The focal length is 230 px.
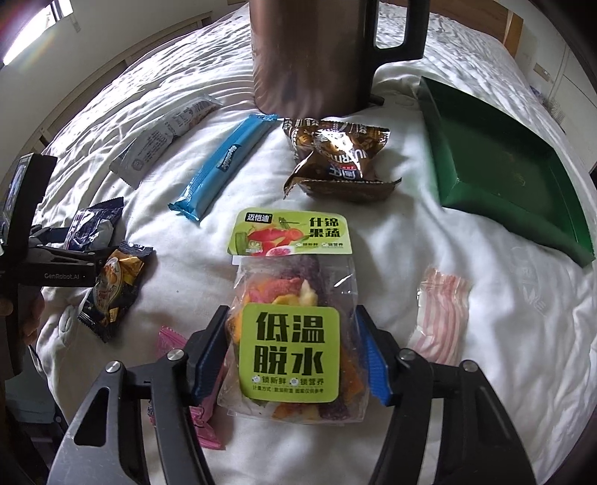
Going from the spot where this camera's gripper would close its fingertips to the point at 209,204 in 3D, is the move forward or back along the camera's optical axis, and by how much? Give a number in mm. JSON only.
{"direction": "forward", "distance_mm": 44}

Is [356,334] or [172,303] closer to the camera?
[356,334]

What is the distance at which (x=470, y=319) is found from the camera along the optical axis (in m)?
0.118

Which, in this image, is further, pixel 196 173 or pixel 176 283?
pixel 196 173

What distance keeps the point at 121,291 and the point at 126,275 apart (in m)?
0.014

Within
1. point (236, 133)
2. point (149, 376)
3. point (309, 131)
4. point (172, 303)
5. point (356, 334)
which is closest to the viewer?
point (149, 376)

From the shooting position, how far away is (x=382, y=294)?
0.426 feet

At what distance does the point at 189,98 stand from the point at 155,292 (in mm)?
267

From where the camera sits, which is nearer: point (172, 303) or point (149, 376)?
point (149, 376)

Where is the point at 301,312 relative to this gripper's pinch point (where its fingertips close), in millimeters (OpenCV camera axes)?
(3, -12, -41)

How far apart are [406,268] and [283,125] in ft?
0.520

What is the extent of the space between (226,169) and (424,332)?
19.1cm

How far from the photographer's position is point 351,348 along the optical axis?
91 mm

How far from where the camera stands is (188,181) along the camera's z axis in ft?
0.601

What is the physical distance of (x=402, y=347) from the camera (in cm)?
11.7

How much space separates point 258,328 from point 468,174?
23.5cm

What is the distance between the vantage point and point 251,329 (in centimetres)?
8.5

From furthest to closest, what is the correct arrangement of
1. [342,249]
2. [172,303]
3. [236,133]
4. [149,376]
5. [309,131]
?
[236,133] > [309,131] > [172,303] > [342,249] > [149,376]

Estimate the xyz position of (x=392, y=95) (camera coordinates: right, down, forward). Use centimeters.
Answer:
(14.2, -21.7, 24.5)

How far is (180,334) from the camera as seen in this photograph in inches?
5.29

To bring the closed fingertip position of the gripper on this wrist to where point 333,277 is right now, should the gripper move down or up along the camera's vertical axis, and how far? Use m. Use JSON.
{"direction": "up", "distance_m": 0.023}

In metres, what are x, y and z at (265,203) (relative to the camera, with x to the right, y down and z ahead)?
(-0.018, -0.033, 0.160)

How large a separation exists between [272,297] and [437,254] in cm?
11.9

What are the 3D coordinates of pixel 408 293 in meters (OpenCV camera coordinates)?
(0.074, 0.027, 0.129)

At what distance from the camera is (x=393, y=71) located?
0.832 feet

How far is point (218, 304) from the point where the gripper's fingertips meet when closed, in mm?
48

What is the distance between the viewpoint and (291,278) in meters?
0.105
